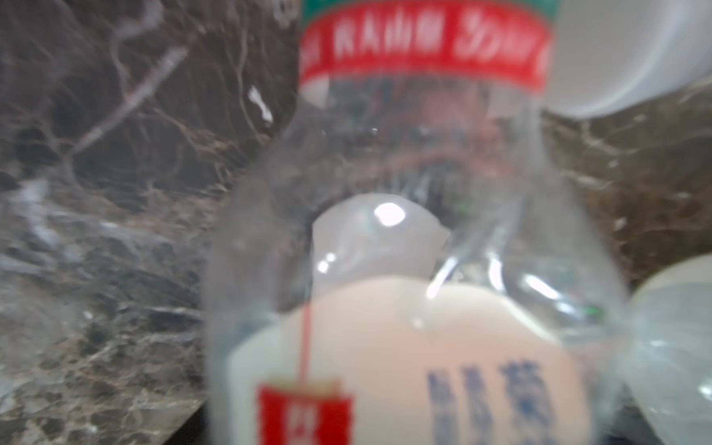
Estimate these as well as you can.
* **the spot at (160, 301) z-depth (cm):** 9.1
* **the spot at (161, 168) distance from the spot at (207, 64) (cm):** 3.1
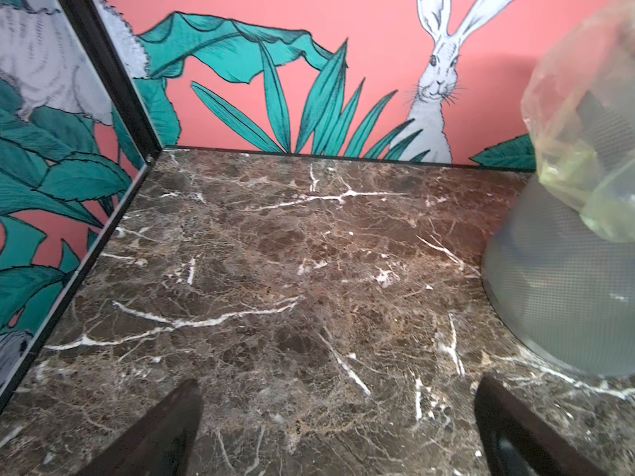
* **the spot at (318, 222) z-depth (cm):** 44.9
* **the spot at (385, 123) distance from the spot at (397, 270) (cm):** 27.8
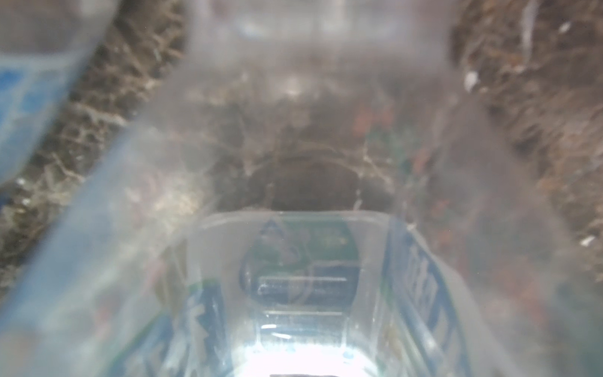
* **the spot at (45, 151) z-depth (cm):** 6.5
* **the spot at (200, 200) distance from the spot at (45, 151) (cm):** 4.1
